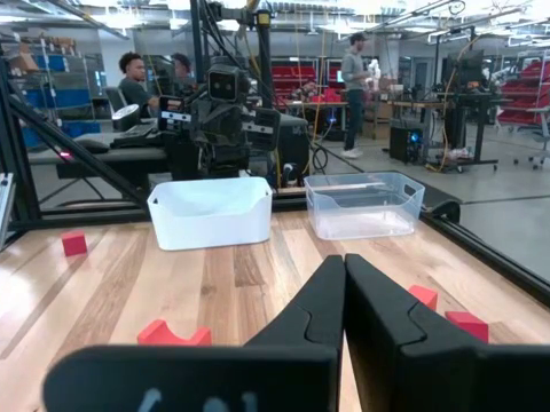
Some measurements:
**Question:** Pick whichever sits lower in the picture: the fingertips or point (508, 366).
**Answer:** Point (508, 366).

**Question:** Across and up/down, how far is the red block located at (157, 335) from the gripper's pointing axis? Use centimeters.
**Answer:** 15.2 cm to the left, then 17.7 cm down.

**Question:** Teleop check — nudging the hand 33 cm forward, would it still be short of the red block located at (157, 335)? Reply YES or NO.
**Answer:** NO.

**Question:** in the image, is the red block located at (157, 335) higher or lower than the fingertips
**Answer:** Lower.

